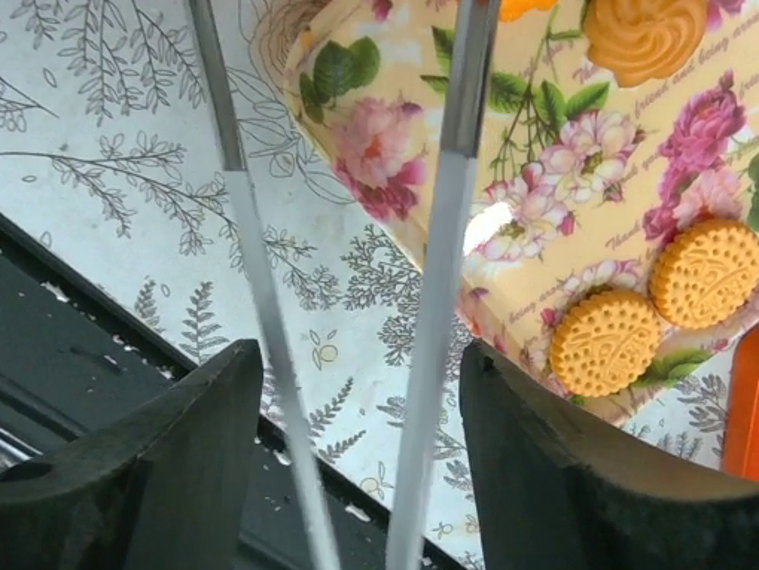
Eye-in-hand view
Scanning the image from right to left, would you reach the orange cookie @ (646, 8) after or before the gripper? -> Before.
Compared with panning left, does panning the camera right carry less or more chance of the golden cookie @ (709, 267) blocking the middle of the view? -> More.
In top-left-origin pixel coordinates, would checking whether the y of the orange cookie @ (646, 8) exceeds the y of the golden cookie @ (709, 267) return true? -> No.
